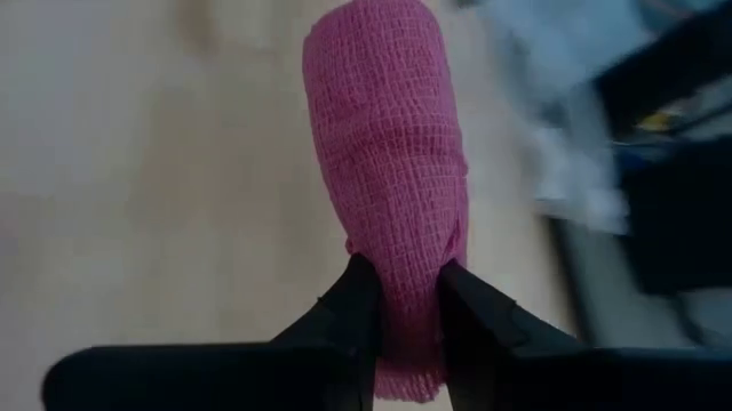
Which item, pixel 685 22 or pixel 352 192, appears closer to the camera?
pixel 352 192

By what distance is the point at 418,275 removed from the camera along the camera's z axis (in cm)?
9.1

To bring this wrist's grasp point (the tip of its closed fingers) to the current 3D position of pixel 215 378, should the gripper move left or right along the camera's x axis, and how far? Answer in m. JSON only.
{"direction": "left", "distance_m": 0.025}

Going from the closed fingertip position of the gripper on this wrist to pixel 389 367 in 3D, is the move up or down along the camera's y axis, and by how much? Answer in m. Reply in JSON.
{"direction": "down", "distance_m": 0.022}

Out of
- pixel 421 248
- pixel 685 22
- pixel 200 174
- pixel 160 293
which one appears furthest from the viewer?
pixel 685 22

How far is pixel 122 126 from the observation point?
0.248m

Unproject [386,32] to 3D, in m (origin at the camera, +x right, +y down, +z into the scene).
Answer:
(0.005, -0.048, 0.102)

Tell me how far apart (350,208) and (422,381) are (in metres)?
0.048

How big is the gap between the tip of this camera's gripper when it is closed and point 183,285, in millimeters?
179

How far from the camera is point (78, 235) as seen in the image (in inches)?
8.49

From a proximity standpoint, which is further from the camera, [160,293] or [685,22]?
[685,22]

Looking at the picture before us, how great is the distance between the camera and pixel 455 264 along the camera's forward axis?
9.6 centimetres

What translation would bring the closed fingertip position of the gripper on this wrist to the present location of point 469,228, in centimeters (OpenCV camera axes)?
(8.7, 0.3, 25.0)

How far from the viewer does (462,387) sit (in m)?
0.079

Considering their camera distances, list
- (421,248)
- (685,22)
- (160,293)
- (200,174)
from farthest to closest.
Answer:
(685,22), (200,174), (160,293), (421,248)

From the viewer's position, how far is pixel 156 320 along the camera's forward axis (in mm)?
219

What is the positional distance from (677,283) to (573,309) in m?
1.694

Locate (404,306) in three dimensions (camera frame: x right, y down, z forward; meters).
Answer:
(0.009, 0.024, 0.090)

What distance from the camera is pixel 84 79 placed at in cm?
24.7

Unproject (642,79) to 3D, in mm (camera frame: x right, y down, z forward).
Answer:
(560, -262, 752)

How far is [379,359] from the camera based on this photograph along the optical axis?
0.305 feet

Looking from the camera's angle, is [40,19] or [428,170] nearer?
[428,170]

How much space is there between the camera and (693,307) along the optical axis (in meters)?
1.907

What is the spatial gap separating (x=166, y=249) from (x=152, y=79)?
0.128m

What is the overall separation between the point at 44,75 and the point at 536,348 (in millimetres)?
314

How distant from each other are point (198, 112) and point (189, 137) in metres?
0.023

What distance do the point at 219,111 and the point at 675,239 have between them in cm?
200.7
